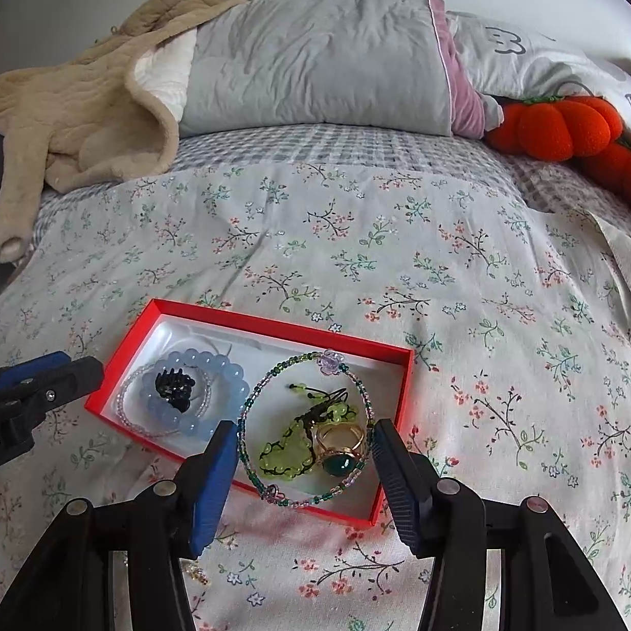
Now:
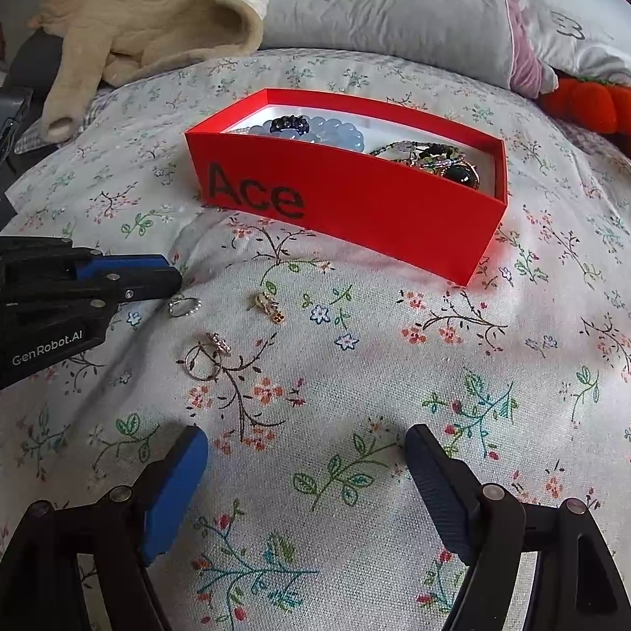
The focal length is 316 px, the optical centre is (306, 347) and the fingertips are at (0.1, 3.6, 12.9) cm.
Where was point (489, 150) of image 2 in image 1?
[395, 361]
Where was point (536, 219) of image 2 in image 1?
[467, 393]
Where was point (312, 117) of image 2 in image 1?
[200, 352]
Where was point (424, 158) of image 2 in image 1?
[307, 432]
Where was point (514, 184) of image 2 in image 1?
[445, 341]
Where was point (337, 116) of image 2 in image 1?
[227, 340]
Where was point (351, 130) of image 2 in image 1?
[236, 373]
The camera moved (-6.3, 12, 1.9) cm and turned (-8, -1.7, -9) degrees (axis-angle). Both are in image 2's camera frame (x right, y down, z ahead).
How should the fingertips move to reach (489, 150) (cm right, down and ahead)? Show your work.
Same point in image 1: (395, 361)
Lens distortion: too large to triangulate
Estimated depth ≈ 14.8 cm
Right of the camera ≈ 11.7 cm
Down from the camera ≈ -12.6 cm
From the fingertips = (right, down, depth) − fingertips = (11.7, -12.6, 14.8) − (0.1, 3.6, 12.9) = (11.6, -16.2, 1.9) cm
Between the fingers? no
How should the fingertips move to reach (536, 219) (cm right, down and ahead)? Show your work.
Same point in image 1: (467, 393)
Lens distortion: too large to triangulate
Estimated depth ≈ 17.9 cm
Right of the camera ≈ 17.5 cm
Down from the camera ≈ -9.8 cm
From the fingertips = (right, down, depth) − fingertips = (17.5, -9.8, 17.9) − (0.1, 3.6, 12.9) = (17.4, -13.4, 5.0) cm
Between the fingers? no
